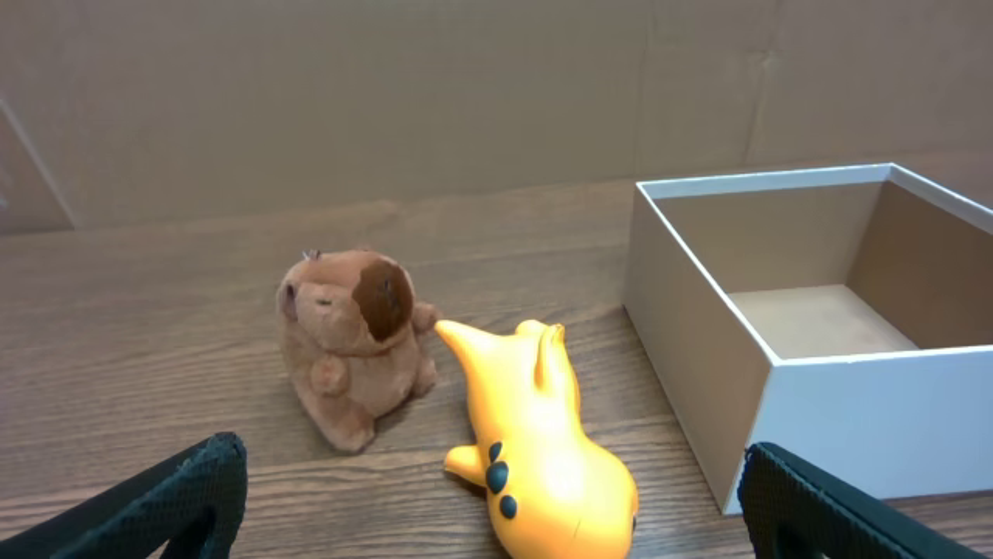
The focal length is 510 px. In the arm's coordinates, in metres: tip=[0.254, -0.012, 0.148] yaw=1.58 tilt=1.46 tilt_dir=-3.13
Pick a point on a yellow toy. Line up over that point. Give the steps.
Yellow toy: pixel (560, 483)
Spot straight below the gripper: below the image
Gap right in the image ≈ 0.022 m
Gap up in the image ≈ 0.064 m
Image right, in the arm's axes = (cos(yaw), sin(yaw)) = (cos(1.58), sin(1.58)) = (-0.009, 1.000)
Image up, in the arm's axes = (-sin(yaw), cos(yaw)) = (-1.000, -0.009)
Move = gap right × image right + gap up × image up = 0.022 × (-0.009, 1.000) + 0.064 × (-1.000, -0.009) = (-0.064, 0.021) m
Goal = tip + move = (0.254, -0.012) + (-0.064, 0.021) = (0.190, 0.009) m
Length of the move = √((-0.064)² + 0.021²) = 0.067 m
Lined up already (within 0.02 m)? 0.067 ≥ 0.02, so no
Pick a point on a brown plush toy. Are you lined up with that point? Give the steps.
Brown plush toy: pixel (357, 320)
Spot straight below the gripper: below the image
Gap right in the image ≈ -0.075 m
Gap up in the image ≈ 0.145 m
Image right, in the arm's axes = (cos(yaw), sin(yaw)) = (cos(1.58), sin(1.58)) = (-0.009, 1.000)
Image up, in the arm's axes = (-sin(yaw), cos(yaw)) = (-1.000, -0.009)
Move = gap right × image right + gap up × image up = -0.075 × (-0.009, 1.000) + 0.145 × (-1.000, -0.009) = (-0.144, -0.076) m
Goal = tip + move = (0.254, -0.012) + (-0.144, -0.076) = (0.110, -0.088) m
Length of the move = √((-0.144)² + (-0.076)²) = 0.163 m
Lined up (within 0.02 m)? 0.163 ≥ 0.02, so no
